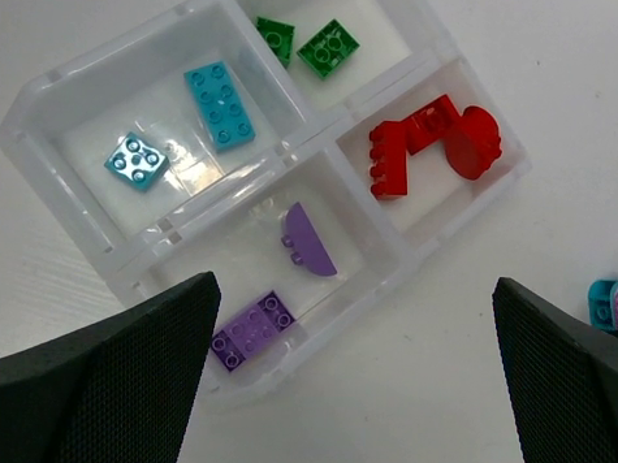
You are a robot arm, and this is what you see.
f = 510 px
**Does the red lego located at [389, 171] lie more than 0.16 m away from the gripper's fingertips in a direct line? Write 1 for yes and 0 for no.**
1

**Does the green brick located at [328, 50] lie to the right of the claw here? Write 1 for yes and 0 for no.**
0

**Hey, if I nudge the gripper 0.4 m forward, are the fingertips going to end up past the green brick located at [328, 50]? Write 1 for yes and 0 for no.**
1

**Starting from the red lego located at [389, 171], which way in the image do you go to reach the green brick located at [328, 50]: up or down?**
up

